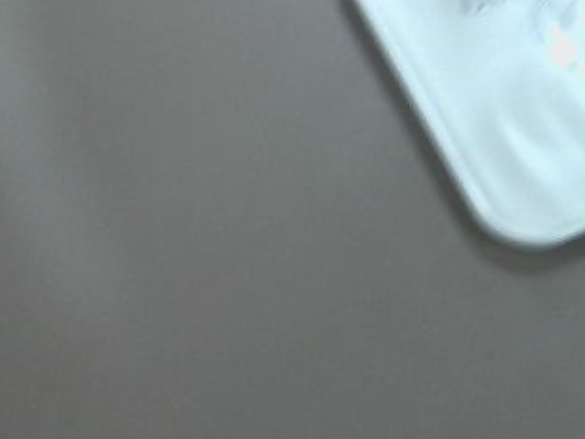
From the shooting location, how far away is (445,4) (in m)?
0.436

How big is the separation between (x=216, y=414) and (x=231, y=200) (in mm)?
95

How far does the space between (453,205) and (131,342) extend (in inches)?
5.88

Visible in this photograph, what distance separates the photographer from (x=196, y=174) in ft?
1.305

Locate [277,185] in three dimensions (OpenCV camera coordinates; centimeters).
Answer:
(-0.6, -1.6, 39.3)

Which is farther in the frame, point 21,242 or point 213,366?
point 21,242

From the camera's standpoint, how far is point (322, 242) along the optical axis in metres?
0.379

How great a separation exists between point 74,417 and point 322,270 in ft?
0.371

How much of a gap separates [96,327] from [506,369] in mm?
169

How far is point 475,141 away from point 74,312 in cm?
19.2

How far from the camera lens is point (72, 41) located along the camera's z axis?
435mm

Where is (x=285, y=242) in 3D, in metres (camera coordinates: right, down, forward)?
(-0.003, 0.010, 0.380)

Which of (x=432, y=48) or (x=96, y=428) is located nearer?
(x=96, y=428)

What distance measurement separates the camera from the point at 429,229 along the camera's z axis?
1.244 ft

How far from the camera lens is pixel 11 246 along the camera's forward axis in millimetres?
386

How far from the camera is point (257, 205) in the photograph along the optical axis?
38.9cm

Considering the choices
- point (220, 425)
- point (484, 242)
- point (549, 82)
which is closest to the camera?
point (220, 425)

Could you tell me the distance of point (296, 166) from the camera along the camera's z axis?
15.63 inches

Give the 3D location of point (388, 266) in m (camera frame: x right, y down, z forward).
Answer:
(0.042, 0.020, 0.373)

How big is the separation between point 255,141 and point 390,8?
10.4cm

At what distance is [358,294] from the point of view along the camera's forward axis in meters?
0.367

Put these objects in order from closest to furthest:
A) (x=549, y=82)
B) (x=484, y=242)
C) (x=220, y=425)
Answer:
(x=220, y=425) < (x=484, y=242) < (x=549, y=82)
